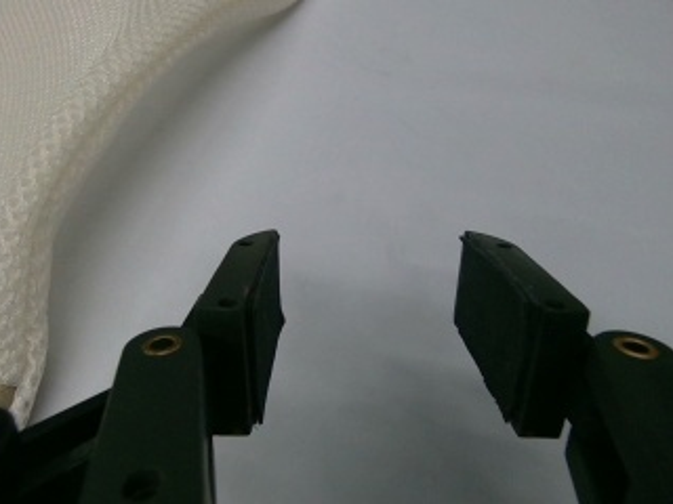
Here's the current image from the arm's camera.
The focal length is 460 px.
- How far does pixel (266, 158) lie from the point of view of this shot?
1: 12.3 cm
2: 17.9 cm
- 2
- I need to know which of pixel (257, 427) and pixel (253, 175) is farther from the camera.
1: pixel (257, 427)
2: pixel (253, 175)
- 2
- Distance of pixel (531, 412) from the lens?
1: 4.7 cm
2: 20.0 cm
3: 7.6 cm
4: 12.3 cm
- 3
- What's the camera depth reading for pixel (306, 406)?
1: 5.4 cm
2: 12.0 cm
3: 18.0 cm
4: 8.1 cm
- 2
- What distance is pixel (165, 87) from the camera at?
1: 20.8 cm
2: 8.4 cm
3: 13.2 cm
4: 32.7 cm
- 1
- How far would I have to move to get from pixel (165, 87) to pixel (253, 175) in a straight line?
1: 7.4 cm
2: 20.0 cm
3: 12.2 cm
4: 32.8 cm
- 1
- Guess how far pixel (76, 66) is from the lens.
1: 8.8 cm
2: 19.3 cm
- 2
